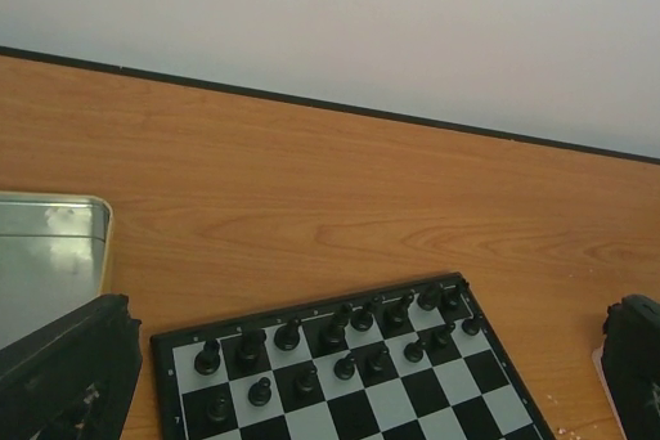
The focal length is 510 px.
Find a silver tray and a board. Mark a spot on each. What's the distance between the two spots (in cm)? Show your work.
Silver tray: at (32, 250), depth ≈ 38.1 cm
Board: at (459, 400), depth ≈ 39.1 cm
Offset in the image plane ≈ 34.9 cm
Depth offset = 39.1 - 38.1 = 1.0 cm
Straight-line distance = √(offset in the image plane² + depth offset²) = √(34.9² + 1.0²) = 34.9 cm
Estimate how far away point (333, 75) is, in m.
0.65
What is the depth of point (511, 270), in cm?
53.4
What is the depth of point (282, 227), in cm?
47.9
